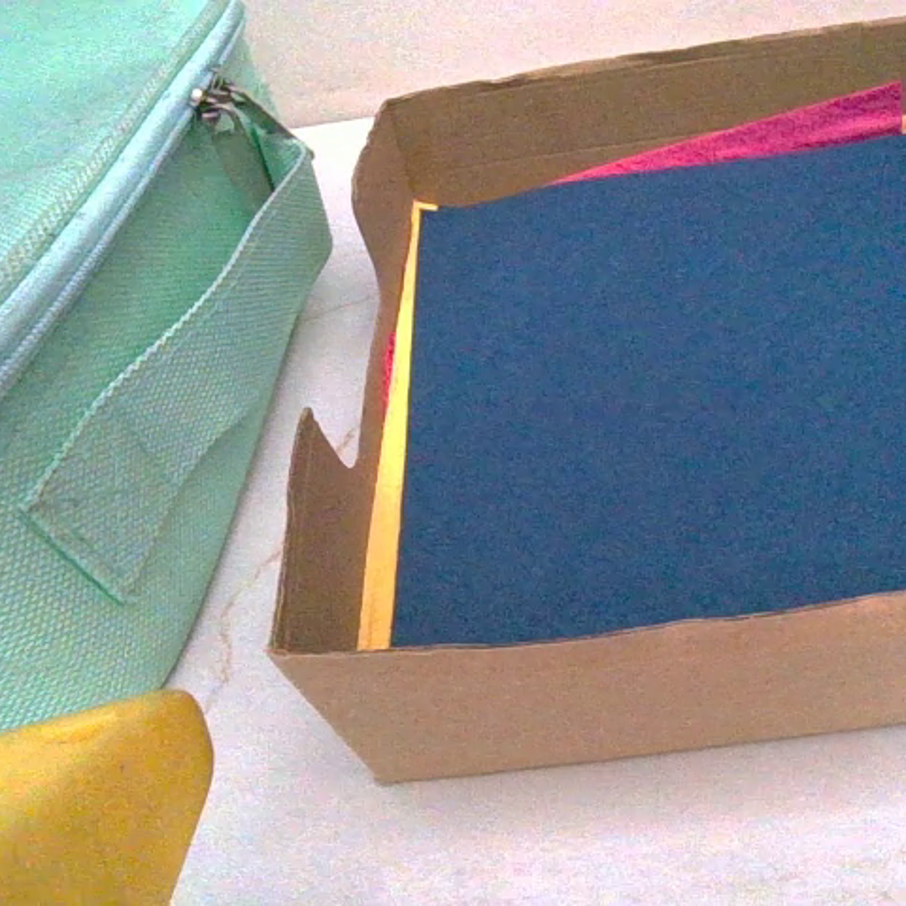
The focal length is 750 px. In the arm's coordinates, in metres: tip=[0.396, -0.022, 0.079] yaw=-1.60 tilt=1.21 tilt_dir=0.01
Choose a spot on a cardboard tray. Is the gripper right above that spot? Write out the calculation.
Cardboard tray: pixel (714, 665)
Where the gripper would land: (608, 869)
Error right in the image ~ 0.020 m
Error up in the image ~ 0.019 m
Image right, in the arm's axes = (cos(yaw), sin(yaw)) = (cos(-1.60), sin(-1.60)) = (-0.029, -1.000)
Image up, in the arm's axes = (-sin(yaw), cos(yaw)) = (1.000, -0.029)
Move = error right * image right + error up * image up = 0.020 * (-0.029, -1.000) + 0.019 * (1.000, -0.029) = (0.018, -0.021) m
New position = tip + move = (0.396, -0.022) + (0.018, -0.021) = (0.414, -0.043) m
Distance to move = sqrt(0.018**2 + (-0.021)**2) = 0.028 m
Lined up (within 0.02 m)? 0.028 >= 0.02, so no
